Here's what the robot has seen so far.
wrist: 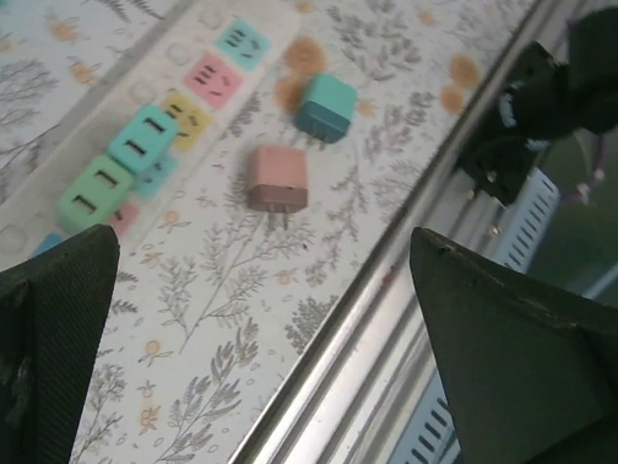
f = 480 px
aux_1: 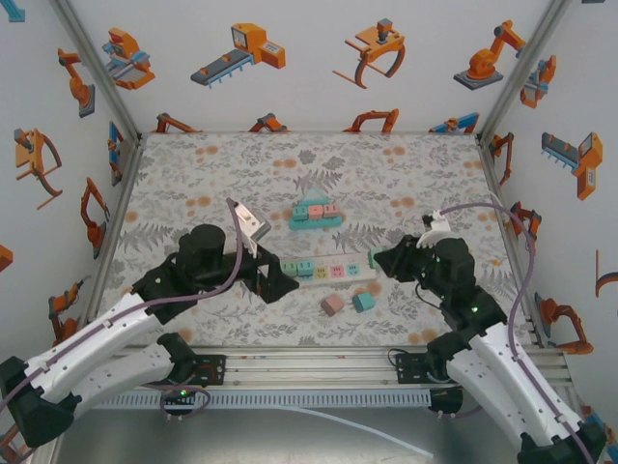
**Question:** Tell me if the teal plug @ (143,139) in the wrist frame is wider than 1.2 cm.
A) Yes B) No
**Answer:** A)

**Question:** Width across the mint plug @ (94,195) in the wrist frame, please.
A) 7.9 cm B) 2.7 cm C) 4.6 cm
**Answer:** B)

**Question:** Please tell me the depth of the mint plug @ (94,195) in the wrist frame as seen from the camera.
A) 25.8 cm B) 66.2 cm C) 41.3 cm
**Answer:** A)

